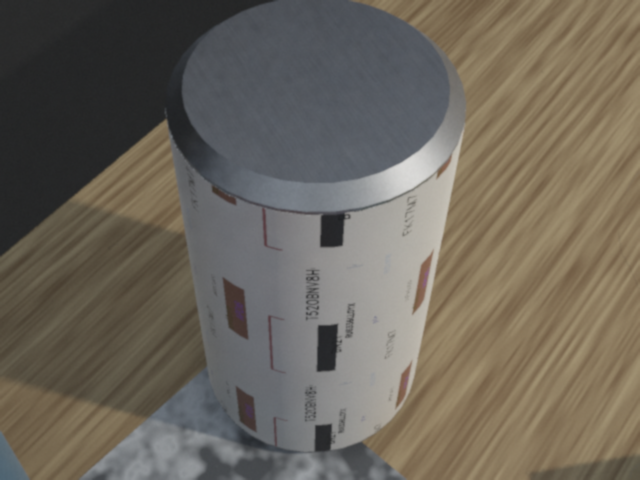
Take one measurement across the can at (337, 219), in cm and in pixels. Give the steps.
True size: about 6.3 cm
Endpoints: (187, 245), (448, 201)
Size in the image = sqrt((448 - 187)^2 + (245 - 201)^2) = 265 px
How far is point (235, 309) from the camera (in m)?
0.220
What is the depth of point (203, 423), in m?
0.281
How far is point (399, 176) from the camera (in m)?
0.184
